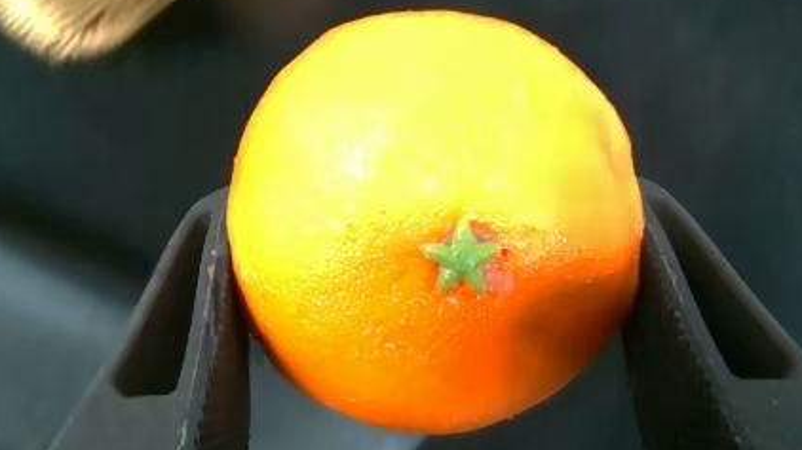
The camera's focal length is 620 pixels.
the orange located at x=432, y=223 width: 0.06m
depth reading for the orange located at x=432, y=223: 0.08m
